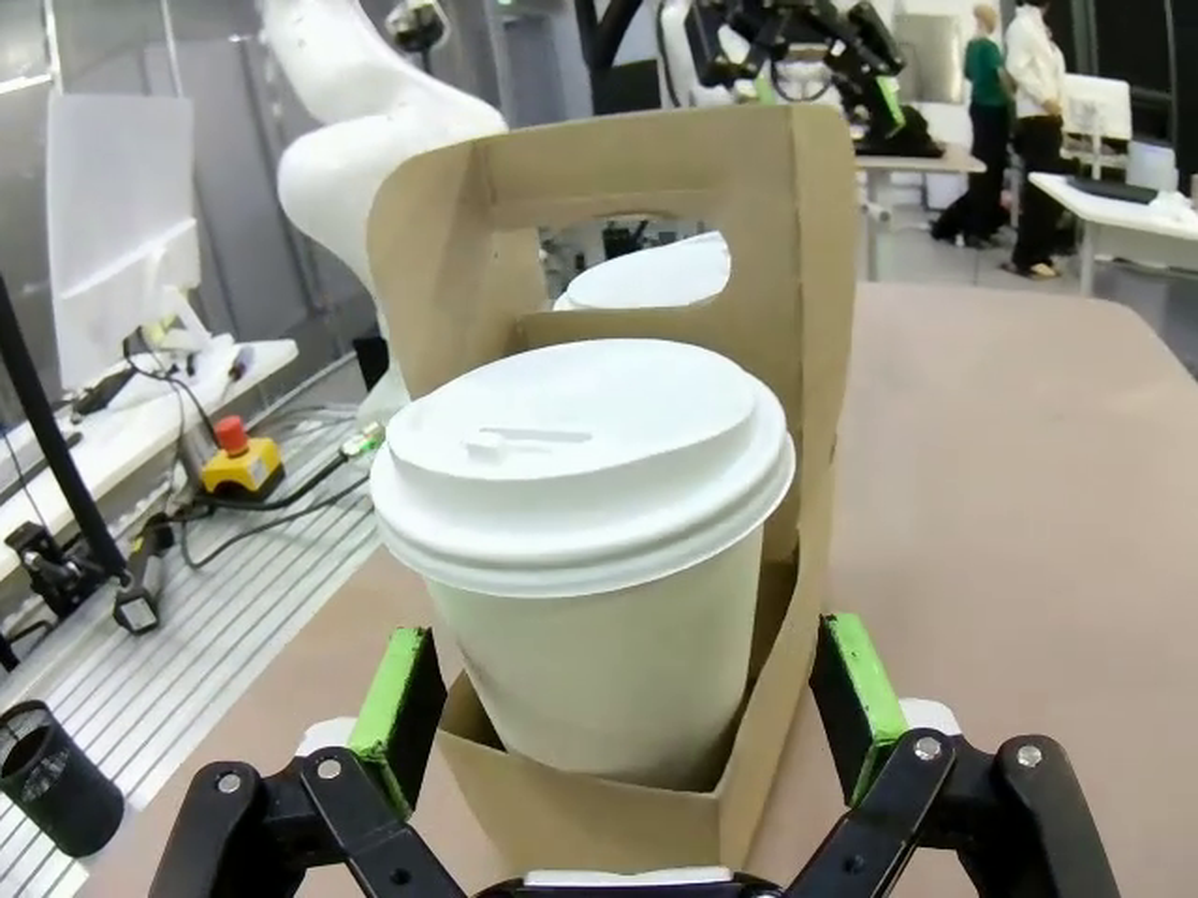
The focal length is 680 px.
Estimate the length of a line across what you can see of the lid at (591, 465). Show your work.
Real span ≈ 7.8 cm
Opposite edges: (377, 509), (784, 427)
Apparent span = √((784 − 377)² + (509 − 427)²) = 415 px
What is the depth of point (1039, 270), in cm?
325.5
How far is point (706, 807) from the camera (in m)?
0.144
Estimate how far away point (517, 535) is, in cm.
11.1
